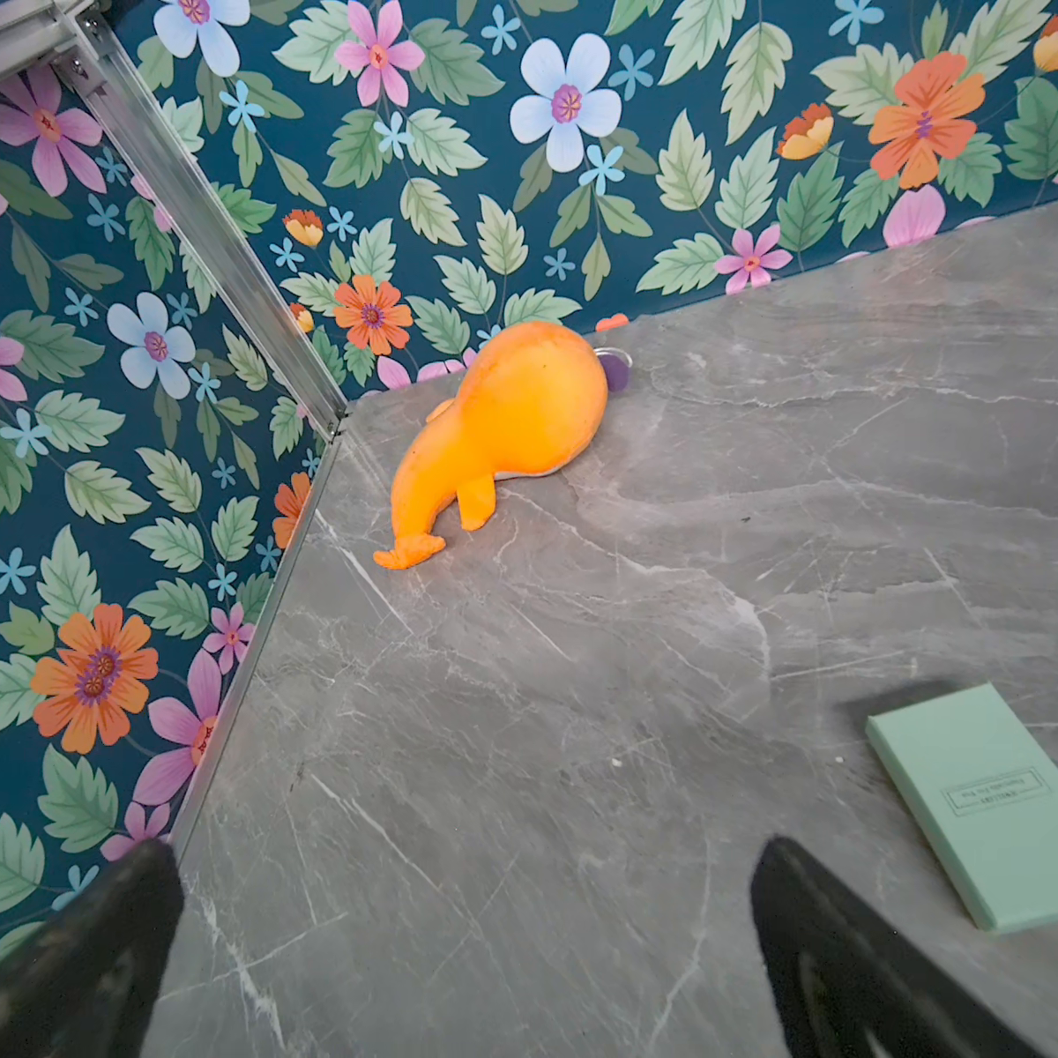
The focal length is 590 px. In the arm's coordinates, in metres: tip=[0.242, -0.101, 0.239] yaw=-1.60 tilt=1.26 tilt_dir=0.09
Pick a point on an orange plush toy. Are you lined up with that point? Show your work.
Orange plush toy: pixel (524, 413)
Spot straight below the gripper: (675, 1039)
Offset right in the image: about -0.022 m
Offset up in the image: about 0.336 m
Image right, in the arm's axes = (cos(yaw), sin(yaw)) = (cos(-1.60), sin(-1.60)) = (-0.029, -1.000)
Image up, in the arm's axes = (-sin(yaw), cos(yaw)) = (1.000, -0.029)
Move = offset right * image right + offset up * image up = -0.022 * (-0.029, -1.000) + 0.336 * (1.000, -0.029) = (0.337, 0.012) m
New position = tip + move = (0.242, -0.101) + (0.337, 0.012) = (0.579, -0.089) m
Distance to move = sqrt(0.337^2 + 0.012^2) = 0.337 m
Lined up (within 0.02 m)? 0.337 >= 0.02, so no
